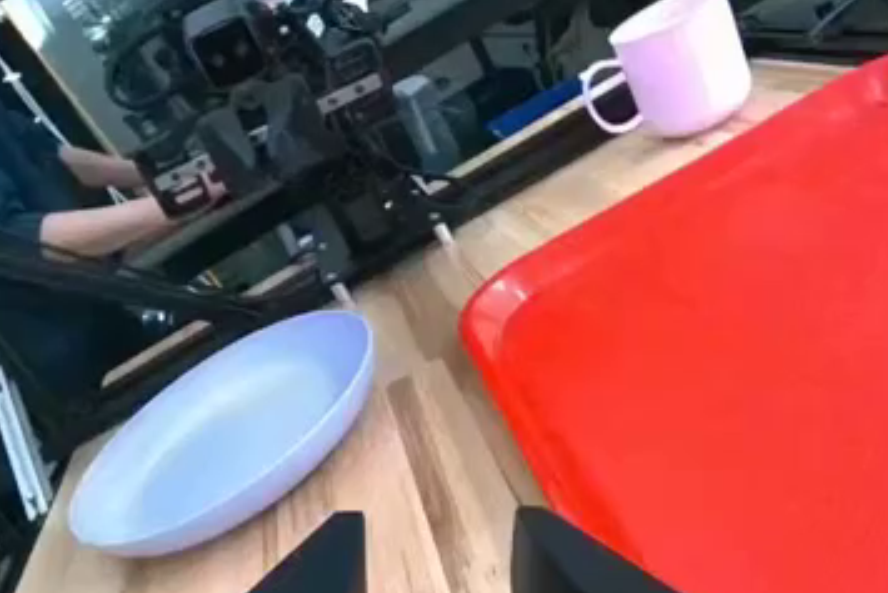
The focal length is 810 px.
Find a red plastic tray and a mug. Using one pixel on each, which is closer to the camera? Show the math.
Red plastic tray: at (811, 359), depth: about 36.0 cm
Mug: at (679, 61), depth: about 61.0 cm
Comparison: 36.0 < 61.0
Closer to the camera: red plastic tray
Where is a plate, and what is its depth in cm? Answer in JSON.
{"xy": [218, 449], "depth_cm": 62.2}
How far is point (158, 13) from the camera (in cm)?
57.8
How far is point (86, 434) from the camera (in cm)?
81.0
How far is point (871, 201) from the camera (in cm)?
43.1
